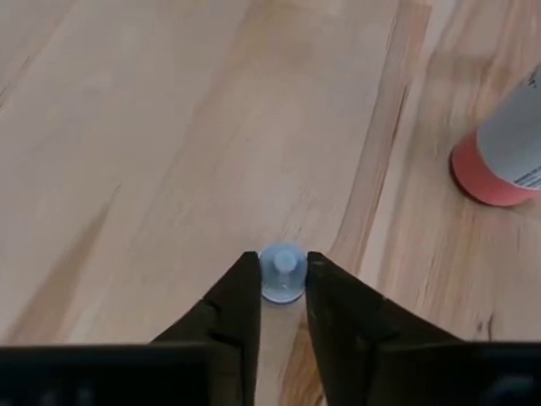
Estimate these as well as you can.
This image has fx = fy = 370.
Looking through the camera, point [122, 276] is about fourteen centimetres away.
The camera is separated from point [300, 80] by seventeen centimetres.
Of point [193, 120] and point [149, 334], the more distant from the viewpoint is point [193, 120].
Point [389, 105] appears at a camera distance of seventeen centimetres.
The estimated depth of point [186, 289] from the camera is fourteen centimetres.
